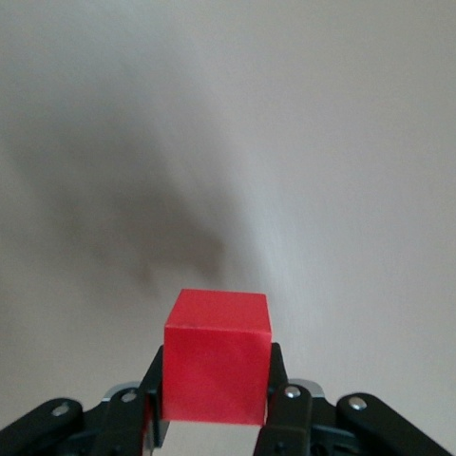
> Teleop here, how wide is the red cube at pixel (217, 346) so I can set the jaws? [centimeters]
3.4
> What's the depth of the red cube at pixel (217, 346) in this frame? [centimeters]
11.8
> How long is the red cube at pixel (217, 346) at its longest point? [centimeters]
4.8
